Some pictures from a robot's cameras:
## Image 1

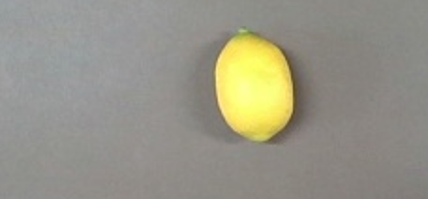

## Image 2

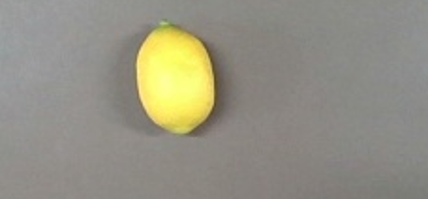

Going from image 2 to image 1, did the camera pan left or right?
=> left
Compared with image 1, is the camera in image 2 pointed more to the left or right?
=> right
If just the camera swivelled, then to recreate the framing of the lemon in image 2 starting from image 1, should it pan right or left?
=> right
